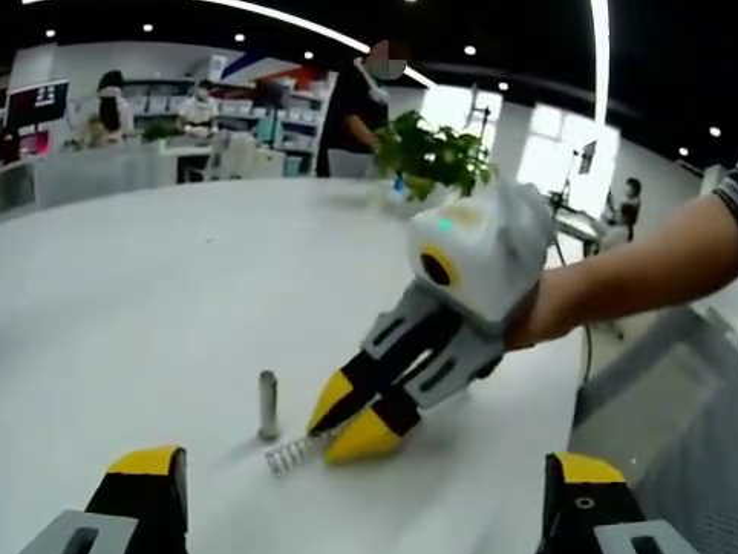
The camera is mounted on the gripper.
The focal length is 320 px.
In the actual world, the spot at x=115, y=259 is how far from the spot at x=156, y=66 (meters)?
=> It comes to 4.816 meters.
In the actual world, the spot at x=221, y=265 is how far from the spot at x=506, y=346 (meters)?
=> It comes to 0.399 meters.
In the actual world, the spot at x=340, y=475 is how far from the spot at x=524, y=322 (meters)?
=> It comes to 0.157 meters.
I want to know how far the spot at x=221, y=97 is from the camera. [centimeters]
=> Roughly 397.3 centimeters.
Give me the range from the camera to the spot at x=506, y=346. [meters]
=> Somewhere near 0.189 meters.
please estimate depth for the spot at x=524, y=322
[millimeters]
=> The spot at x=524, y=322 sits about 191 millimeters away.
